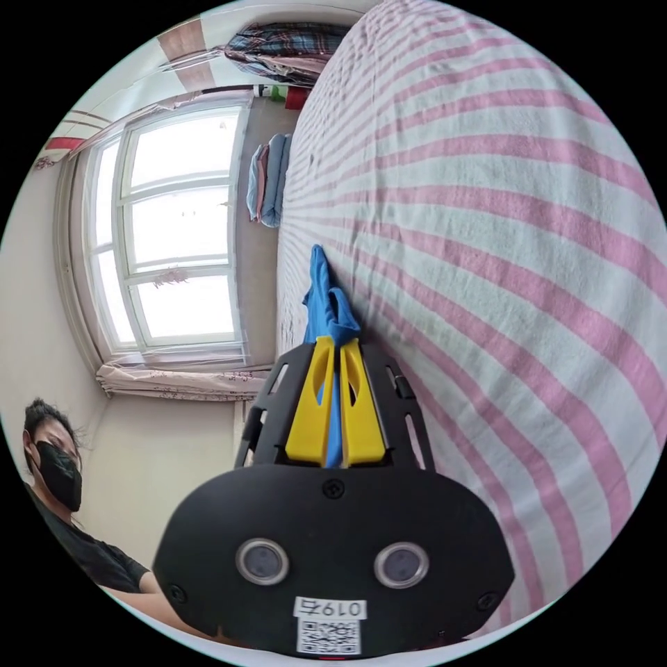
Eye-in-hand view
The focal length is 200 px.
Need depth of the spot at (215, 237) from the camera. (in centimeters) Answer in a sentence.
The spot at (215, 237) is at a depth of 238 centimeters.
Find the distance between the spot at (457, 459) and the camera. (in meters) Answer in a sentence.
The spot at (457, 459) has a depth from the camera of 0.17 meters.
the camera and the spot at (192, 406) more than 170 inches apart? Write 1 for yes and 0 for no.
0
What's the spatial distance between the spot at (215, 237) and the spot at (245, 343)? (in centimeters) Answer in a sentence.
The spot at (215, 237) and the spot at (245, 343) sit about 179 centimeters from each other.
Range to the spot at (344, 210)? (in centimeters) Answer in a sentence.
The spot at (344, 210) has a depth from the camera of 38 centimeters.
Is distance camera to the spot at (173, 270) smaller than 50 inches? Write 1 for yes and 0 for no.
0
